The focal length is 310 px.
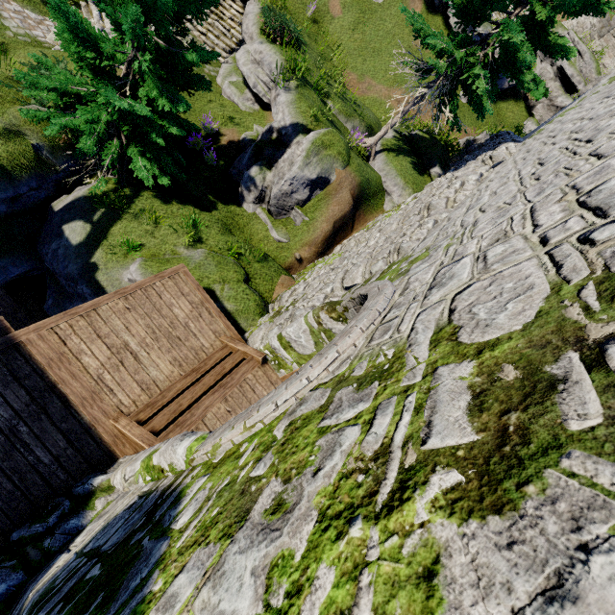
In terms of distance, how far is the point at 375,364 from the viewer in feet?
6.76

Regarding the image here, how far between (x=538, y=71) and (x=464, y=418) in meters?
29.5

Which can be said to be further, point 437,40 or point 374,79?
point 374,79

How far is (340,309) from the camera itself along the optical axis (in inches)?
202

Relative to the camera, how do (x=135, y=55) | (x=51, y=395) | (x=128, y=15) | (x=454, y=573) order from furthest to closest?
(x=135, y=55) → (x=128, y=15) → (x=51, y=395) → (x=454, y=573)

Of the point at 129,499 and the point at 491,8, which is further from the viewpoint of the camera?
the point at 491,8

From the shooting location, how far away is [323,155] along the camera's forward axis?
376 inches

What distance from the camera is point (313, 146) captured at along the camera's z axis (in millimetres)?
9352

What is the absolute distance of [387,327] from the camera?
102 inches

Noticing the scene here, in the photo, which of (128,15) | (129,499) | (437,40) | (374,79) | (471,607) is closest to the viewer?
(471,607)

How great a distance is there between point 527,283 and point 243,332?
729cm

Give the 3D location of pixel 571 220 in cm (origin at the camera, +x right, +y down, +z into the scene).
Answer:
(170, -56, 198)

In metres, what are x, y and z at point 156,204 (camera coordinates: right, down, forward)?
(-4.52, -3.09, 9.19)

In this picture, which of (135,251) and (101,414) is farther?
(135,251)

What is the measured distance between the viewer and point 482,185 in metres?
7.34

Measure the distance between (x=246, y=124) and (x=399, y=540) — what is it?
45.0 feet

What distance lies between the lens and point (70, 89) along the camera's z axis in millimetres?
7719

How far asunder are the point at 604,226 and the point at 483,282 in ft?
2.09

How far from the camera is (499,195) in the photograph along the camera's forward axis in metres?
4.63

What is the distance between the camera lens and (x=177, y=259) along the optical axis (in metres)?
8.45

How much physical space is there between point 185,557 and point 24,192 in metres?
10.9

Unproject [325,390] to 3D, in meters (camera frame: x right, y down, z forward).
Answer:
(0.13, 0.61, 2.27)

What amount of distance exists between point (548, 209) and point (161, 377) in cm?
600
